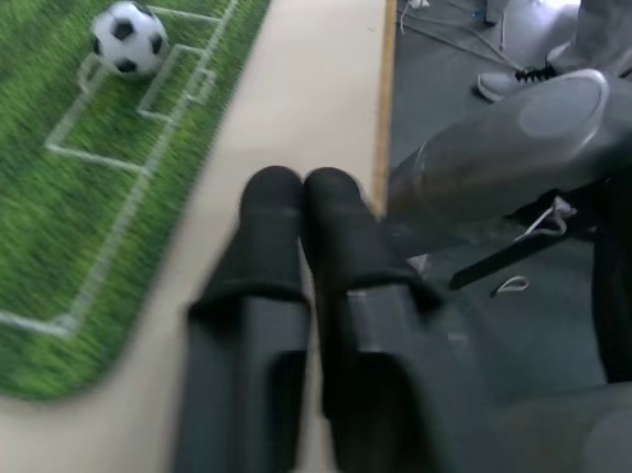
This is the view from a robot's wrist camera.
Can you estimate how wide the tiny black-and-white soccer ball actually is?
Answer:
0.9 in
